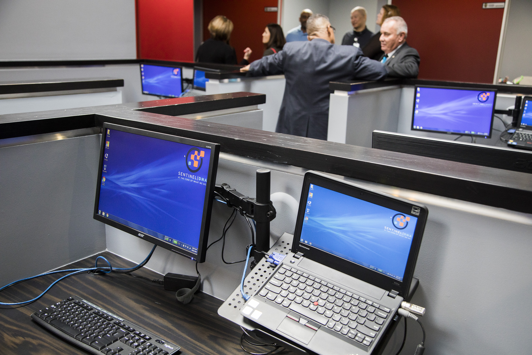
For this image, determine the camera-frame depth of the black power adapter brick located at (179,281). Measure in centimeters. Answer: 171.2 cm
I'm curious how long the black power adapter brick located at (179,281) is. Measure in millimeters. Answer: 95 mm
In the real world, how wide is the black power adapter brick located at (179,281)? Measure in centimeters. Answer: 4.5 cm
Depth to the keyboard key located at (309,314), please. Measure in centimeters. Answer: 129.1 cm
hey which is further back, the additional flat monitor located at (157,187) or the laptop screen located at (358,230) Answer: the additional flat monitor
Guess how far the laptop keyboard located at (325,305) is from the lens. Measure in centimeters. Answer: 129.9 cm
